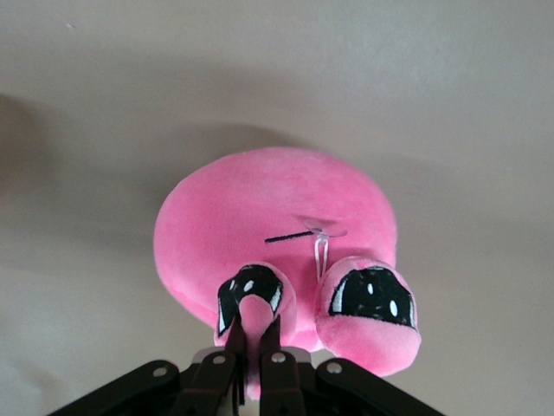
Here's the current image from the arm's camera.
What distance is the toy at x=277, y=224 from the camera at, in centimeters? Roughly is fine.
21 centimeters

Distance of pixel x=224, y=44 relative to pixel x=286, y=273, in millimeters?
276 millimeters

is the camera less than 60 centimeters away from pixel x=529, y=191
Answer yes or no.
yes

